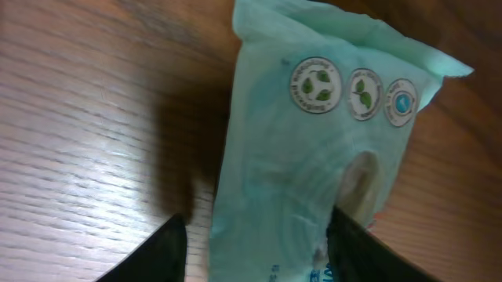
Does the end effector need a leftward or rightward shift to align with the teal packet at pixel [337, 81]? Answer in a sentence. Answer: Relative to the end effector, the teal packet at pixel [337, 81] falls on the right.
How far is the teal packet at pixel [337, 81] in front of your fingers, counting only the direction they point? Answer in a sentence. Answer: Looking down the gripper's axis, the fingertips are behind the teal packet at pixel [337, 81] by 1.3 cm.
